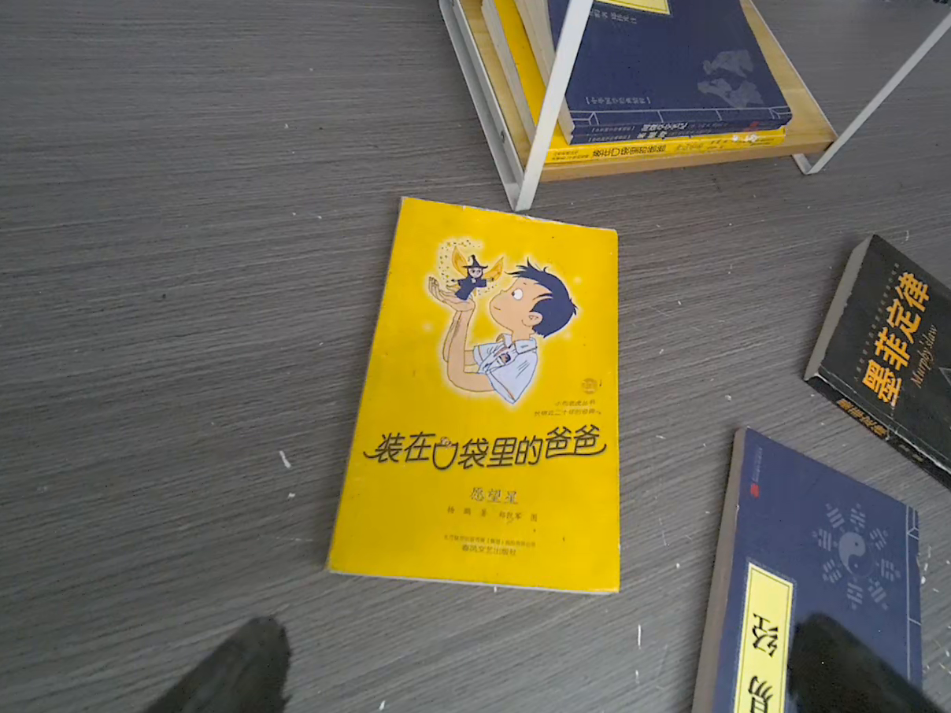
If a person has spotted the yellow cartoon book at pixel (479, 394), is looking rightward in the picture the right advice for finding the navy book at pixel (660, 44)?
yes

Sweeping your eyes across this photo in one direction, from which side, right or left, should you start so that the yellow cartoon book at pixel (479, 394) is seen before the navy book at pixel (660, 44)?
left

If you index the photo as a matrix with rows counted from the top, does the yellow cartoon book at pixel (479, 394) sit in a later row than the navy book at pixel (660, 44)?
yes

